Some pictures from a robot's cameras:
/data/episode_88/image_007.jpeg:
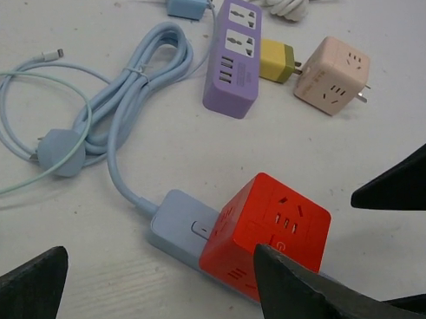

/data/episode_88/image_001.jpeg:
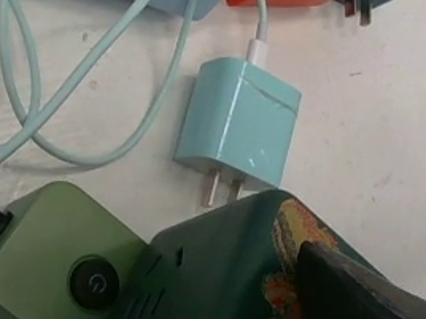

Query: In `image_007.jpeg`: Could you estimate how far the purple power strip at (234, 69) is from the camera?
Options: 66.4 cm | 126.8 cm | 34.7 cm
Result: 34.7 cm
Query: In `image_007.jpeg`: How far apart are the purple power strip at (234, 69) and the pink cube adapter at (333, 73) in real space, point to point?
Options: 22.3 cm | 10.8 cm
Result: 10.8 cm
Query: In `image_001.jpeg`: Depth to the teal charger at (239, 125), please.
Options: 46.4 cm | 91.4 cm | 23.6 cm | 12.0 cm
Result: 23.6 cm
